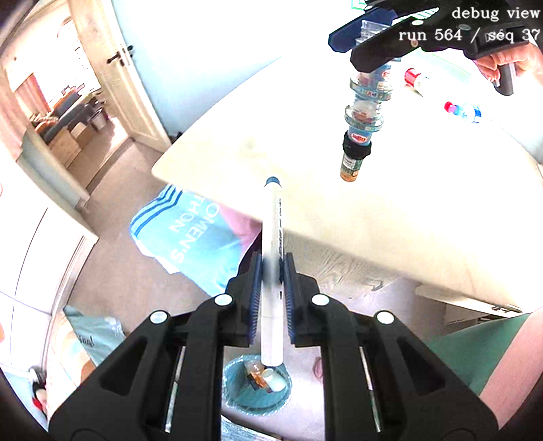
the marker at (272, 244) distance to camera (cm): 13
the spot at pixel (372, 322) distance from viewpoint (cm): 6
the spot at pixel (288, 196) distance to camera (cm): 27
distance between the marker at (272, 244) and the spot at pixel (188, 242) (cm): 53
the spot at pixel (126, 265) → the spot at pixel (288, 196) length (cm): 125
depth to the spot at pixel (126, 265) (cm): 104
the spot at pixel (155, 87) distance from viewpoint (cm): 109
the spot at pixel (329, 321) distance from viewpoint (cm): 6
